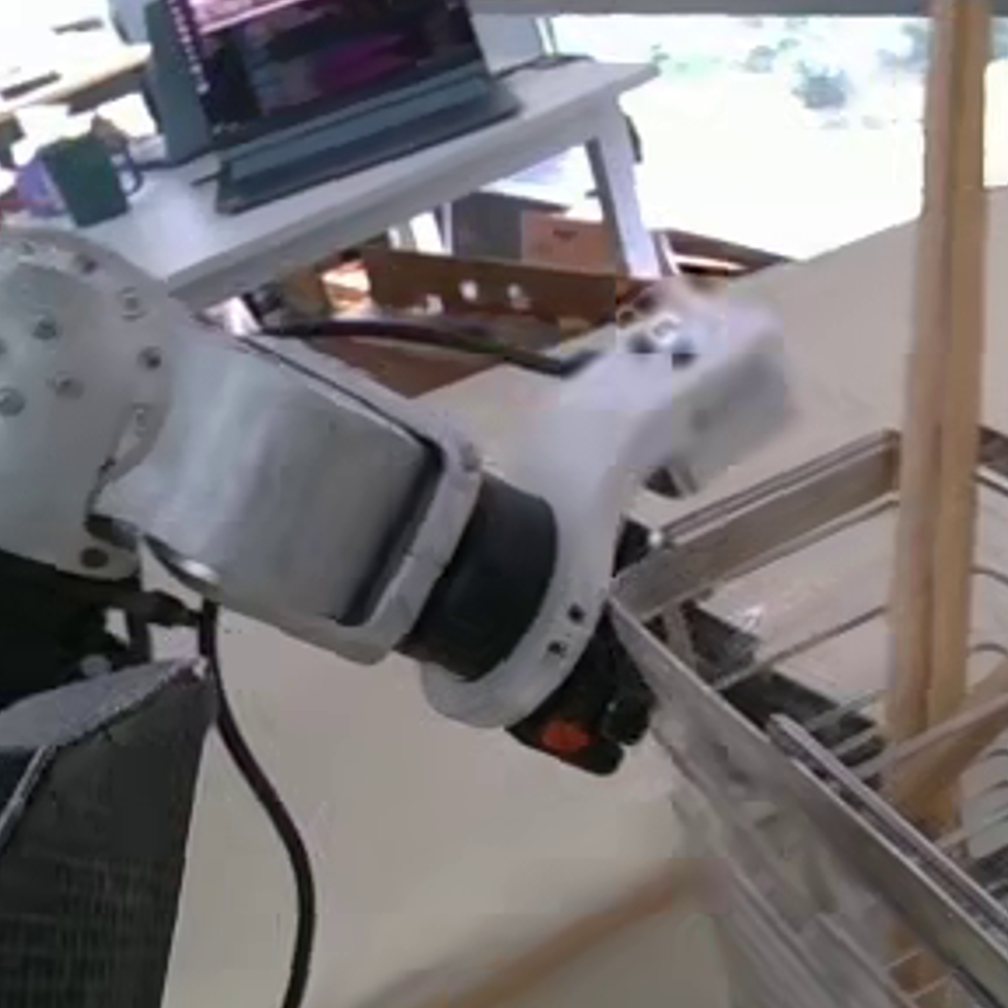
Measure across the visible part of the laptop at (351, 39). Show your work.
Physical size ≈ 27.1 cm
Edges: (198, 94), (462, 1)
Size in the image = sqrt((462 - 198)^2 + (94 - 1)^2) = 280 px
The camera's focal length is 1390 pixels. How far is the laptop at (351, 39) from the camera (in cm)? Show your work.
Depth = focal length * physical size / size in the image = 1390 * 27.1 / 280 = 134.5 cm
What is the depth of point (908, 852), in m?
0.201
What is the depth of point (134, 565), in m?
0.297
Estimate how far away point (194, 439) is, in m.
0.282
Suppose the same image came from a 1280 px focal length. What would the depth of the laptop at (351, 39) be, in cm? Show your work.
Depth = focal length * physical size / size in the image = 1280 * 27.1 / 280 = 123.9 cm
